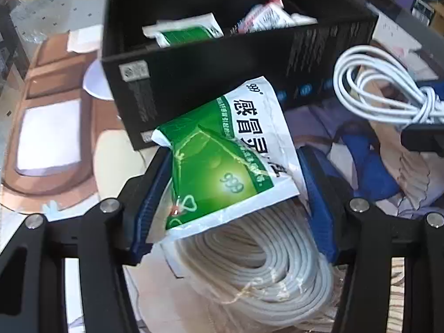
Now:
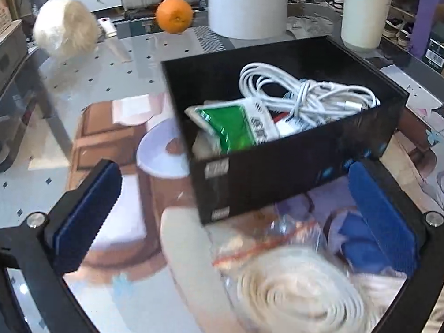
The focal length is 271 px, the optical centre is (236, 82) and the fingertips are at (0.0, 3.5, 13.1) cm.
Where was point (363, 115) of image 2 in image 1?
[318, 28]
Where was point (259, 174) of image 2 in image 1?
[189, 80]
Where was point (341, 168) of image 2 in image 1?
[298, 94]
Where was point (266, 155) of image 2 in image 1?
[193, 57]
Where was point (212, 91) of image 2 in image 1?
[163, 10]
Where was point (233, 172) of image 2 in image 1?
[155, 77]
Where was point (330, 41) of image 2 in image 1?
out of view
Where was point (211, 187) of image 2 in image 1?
[134, 96]
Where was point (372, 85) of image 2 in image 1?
[336, 8]
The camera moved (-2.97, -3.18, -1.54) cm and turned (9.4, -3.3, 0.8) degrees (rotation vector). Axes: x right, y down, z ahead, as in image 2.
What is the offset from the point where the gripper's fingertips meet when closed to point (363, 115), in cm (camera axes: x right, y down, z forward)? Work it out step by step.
In image 1: (318, 28)
Lens distortion: too large to triangulate
Depth by eye ≈ 16.9 cm
Right of the camera ≈ 8.6 cm
Down from the camera ≈ 2.3 cm
From the fingertips = (right, down, depth) - fingertips = (8.6, 2.3, 16.9) - (0.0, 3.5, 13.1) = (8.6, -1.2, 3.8) cm
Would the fingertips close on that exact spot? no
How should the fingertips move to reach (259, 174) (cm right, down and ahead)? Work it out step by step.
In image 1: (189, 80)
Lens distortion: small
Corrected for the turn = (189, 80) rotated by (-9.4, 3.3, -0.8) degrees = (205, 125)
Parallax in x = 205 - 259 = -54 px
Pixels from centre = 205 - 236 = -31 px
Depth = (focal length × move right - pixels from centre × move ahead) / parallax = (271 × (-2.97) - (-31) × (-1.54)) / (-54) = (-804.87 - 47.74) / (-54) = -852.61 / (-54) = 15.8 cm
Right of the camera ≈ 1.4 cm
Down from the camera ≈ 5.6 cm
From the fingertips = (right, down, depth) - fingertips = (1.4, 5.6, 15.8) - (0.0, 3.5, 13.1) = (1.4, 2.1, 2.7) cm
Would the fingertips close on that exact spot? no
